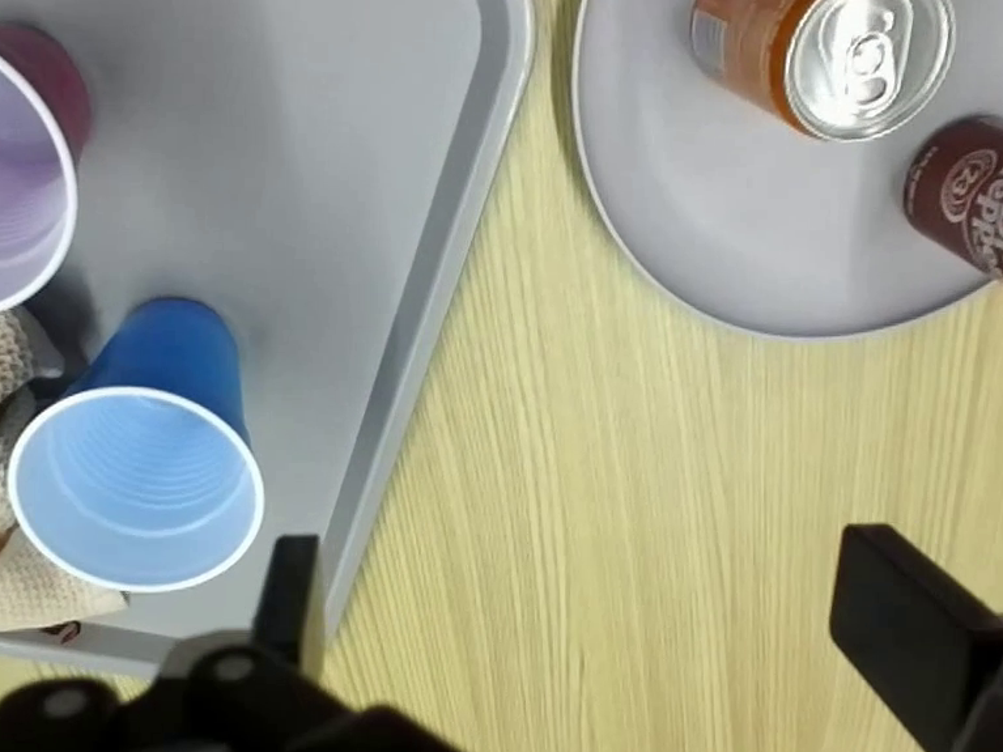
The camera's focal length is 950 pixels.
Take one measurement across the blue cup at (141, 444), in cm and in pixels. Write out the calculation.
True size: about 9.0 cm
Opposite edges: (74, 383), (250, 544)
Size in the image = sqrt((250 - 74)^2 + (544 - 383)^2) = 239 px
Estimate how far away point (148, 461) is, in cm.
42.6
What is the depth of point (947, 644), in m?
0.126
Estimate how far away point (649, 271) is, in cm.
43.8
